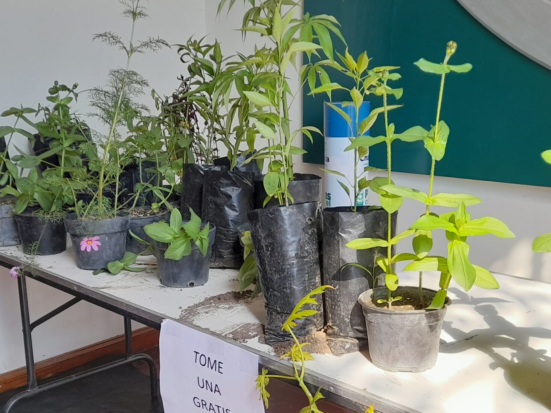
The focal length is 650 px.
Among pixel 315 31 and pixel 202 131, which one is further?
pixel 202 131

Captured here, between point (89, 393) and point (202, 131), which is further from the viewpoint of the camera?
point (202, 131)

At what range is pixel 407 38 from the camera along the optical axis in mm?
2362

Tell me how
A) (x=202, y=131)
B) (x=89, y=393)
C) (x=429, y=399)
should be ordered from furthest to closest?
1. (x=202, y=131)
2. (x=89, y=393)
3. (x=429, y=399)

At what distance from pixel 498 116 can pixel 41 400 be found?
212cm

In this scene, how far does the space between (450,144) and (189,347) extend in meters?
1.40

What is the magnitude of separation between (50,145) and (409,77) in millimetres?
1274

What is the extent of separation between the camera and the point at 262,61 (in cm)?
143

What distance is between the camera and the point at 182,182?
1.79m

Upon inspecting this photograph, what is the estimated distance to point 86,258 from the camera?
5.46 feet

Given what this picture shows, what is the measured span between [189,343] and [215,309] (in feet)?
0.48

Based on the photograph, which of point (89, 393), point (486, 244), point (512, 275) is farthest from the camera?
point (89, 393)

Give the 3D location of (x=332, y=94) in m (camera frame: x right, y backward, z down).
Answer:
(0.23, -2.64, -0.45)

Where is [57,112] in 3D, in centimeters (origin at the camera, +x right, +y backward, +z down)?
(-79, -237, -34)

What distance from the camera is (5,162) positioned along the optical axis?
7.16 ft

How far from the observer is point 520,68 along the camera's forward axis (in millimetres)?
2087

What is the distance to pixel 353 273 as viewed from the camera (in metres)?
1.12

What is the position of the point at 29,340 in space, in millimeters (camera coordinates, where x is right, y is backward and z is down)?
(-876, -2270, 480)

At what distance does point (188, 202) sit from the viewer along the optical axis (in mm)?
1722

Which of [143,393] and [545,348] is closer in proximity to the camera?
[545,348]

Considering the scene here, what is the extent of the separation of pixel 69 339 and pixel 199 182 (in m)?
1.61

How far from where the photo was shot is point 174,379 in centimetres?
124

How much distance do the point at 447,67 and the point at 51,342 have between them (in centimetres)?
239
